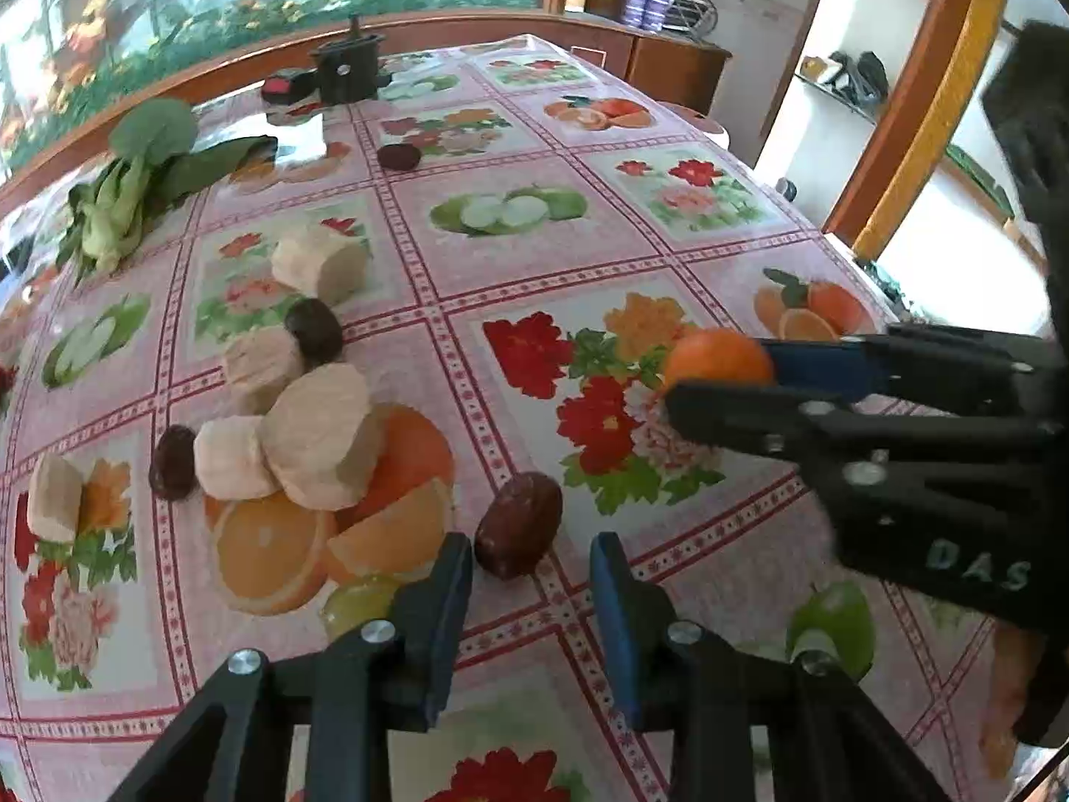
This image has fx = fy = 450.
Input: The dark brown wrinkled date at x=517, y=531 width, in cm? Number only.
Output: 2.0
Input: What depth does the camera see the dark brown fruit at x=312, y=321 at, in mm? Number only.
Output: 145
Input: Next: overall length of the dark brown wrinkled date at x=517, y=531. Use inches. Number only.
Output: 1.2
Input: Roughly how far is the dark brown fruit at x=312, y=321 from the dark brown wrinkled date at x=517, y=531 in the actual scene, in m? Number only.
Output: 0.102
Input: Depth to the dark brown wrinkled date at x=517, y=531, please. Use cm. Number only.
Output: 11.9
